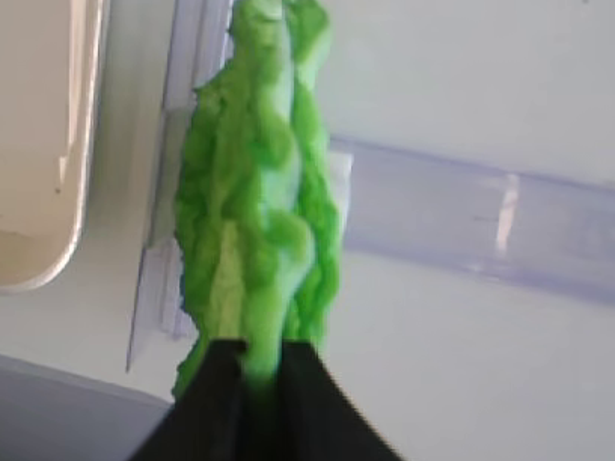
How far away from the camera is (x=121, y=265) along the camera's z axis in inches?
9.45

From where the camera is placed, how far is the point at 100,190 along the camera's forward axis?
23.3 cm

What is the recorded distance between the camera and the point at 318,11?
5.71 inches

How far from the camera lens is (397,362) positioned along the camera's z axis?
23.9cm

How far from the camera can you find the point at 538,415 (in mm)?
238

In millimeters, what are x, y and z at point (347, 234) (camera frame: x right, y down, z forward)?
(12, 1, 227)

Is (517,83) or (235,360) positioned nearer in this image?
(235,360)

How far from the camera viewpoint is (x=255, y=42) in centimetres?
11.4

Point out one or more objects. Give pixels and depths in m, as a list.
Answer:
- lettuce [253, 226]: 0.109 m

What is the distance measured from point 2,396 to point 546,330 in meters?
0.428

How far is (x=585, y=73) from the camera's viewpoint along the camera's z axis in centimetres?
20.7

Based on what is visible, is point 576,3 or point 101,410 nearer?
point 576,3

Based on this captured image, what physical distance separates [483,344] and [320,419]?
0.501 ft

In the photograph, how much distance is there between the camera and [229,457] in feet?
0.270

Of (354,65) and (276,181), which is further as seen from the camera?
(354,65)

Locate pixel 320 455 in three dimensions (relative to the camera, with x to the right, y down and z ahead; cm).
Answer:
(0.1, 2.5, 8.3)

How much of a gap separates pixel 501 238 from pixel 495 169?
21 millimetres

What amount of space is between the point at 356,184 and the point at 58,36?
0.100 metres
